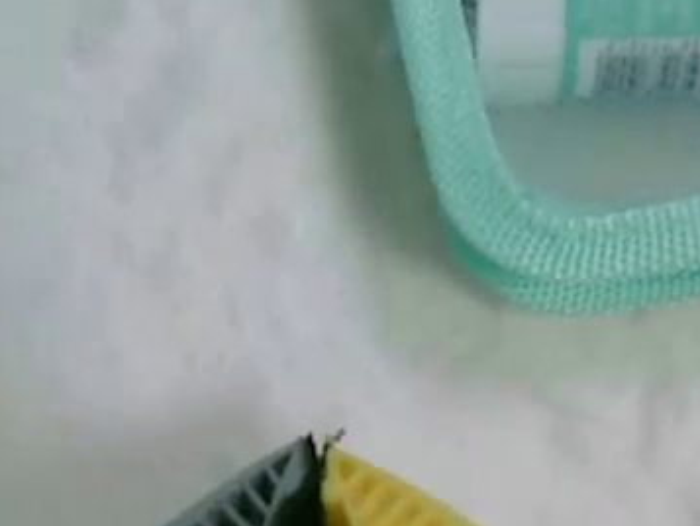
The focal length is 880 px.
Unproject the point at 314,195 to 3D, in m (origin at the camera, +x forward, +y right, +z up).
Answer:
(0.150, -0.006, 0.011)

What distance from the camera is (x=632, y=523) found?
0.432 feet

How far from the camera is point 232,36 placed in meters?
0.159

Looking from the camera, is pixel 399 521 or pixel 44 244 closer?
pixel 399 521

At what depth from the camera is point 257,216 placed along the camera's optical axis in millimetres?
151

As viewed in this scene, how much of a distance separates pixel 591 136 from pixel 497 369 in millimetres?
41

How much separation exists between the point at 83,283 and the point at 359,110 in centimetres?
5.6

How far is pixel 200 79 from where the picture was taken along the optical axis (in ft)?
0.517

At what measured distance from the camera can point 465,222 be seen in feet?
0.417

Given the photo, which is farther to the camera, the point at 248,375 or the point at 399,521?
the point at 248,375

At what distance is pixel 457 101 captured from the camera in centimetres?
13.2

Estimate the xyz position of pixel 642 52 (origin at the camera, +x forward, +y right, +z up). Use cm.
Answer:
(13.5, 4.4, 3.2)

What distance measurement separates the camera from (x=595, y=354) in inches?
5.43

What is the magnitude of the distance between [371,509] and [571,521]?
1.48 inches

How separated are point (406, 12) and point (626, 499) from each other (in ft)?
0.268

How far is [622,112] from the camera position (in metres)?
0.145

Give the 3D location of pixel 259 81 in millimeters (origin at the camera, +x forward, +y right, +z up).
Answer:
(156, -16, 31)

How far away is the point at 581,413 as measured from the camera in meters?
0.136

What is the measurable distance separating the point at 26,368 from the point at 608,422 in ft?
0.315

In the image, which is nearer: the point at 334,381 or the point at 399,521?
the point at 399,521

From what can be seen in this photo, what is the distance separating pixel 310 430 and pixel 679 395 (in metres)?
0.058
